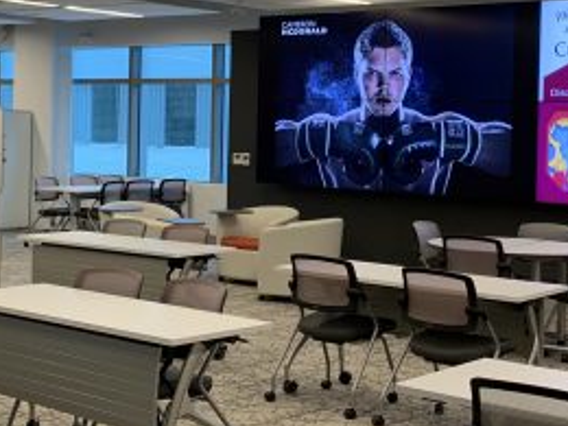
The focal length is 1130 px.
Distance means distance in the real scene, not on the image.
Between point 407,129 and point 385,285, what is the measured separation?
5184 millimetres

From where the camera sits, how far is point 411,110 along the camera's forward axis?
39.0 feet

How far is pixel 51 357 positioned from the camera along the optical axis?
17.5 feet

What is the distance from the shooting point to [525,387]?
143 inches

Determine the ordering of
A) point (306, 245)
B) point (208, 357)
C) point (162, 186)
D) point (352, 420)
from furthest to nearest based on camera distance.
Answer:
1. point (162, 186)
2. point (306, 245)
3. point (352, 420)
4. point (208, 357)

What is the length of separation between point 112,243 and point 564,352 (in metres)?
3.50

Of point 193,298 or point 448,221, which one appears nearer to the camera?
point 193,298

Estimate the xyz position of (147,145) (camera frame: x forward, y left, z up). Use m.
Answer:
(17.49, 2.13, 1.06)

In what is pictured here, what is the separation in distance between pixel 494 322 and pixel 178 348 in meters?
2.56

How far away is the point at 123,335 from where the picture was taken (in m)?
4.91

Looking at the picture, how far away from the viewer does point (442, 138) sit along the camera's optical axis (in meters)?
11.7

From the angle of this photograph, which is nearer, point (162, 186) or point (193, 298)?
point (193, 298)

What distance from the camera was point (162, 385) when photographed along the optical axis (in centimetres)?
514

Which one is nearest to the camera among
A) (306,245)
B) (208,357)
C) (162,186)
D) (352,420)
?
(208,357)

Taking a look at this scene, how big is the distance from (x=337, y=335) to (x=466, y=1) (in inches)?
266

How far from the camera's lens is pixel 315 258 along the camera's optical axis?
7187mm

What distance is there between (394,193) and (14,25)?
321 inches

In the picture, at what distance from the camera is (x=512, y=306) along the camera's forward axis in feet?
22.7

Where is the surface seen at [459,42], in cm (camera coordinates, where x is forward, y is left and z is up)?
(1157, -180, 175)

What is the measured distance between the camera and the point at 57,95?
1761cm

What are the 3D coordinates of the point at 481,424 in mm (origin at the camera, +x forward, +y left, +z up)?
(3807, -651, -697)

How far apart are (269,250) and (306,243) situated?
0.41 meters
